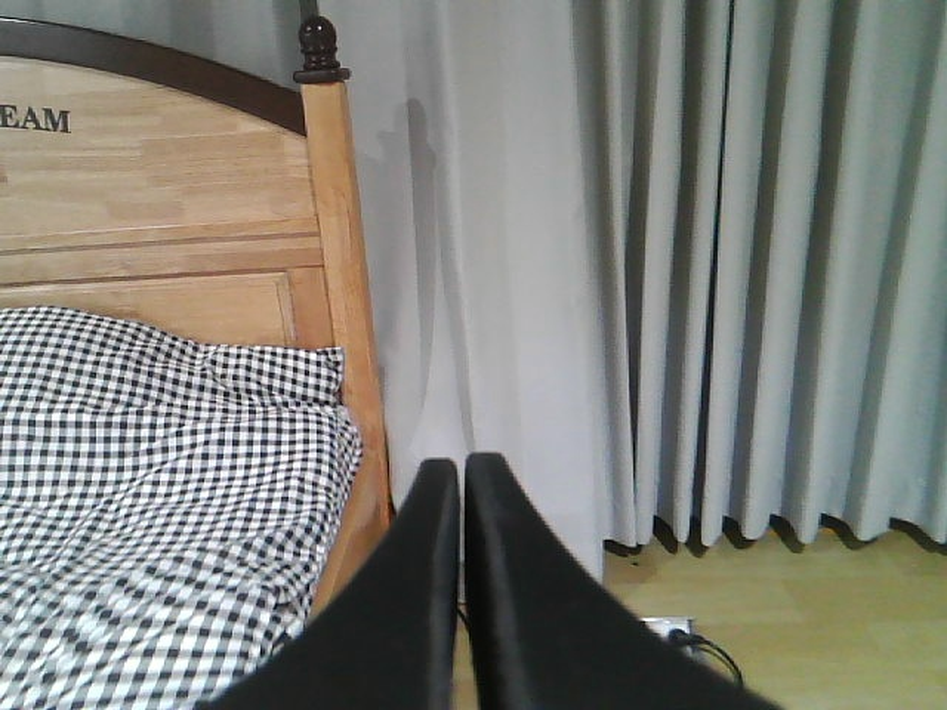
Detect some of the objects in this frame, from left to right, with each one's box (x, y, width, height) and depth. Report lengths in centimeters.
1. black and white checkered blanket: [0, 308, 361, 402]; 94.8 cm
2. wooden bed: [0, 18, 391, 591]; 120.8 cm
3. white curtain: [0, 0, 947, 572]; 145.1 cm

